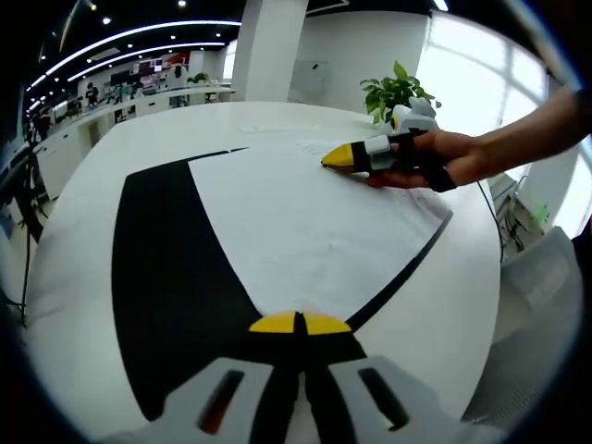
the surface at (396, 80) distance from lens (cm): 62.4
range to the surface at (309, 66) (cm): 258.5
the surface at (411, 260) depth beyond the surface at (415, 328) (cm): 5.9
farther of the surface at (300, 230) and the surface at (256, 80): surface at (256, 80)
the surface at (174, 196) camera depth (cm): 19.8
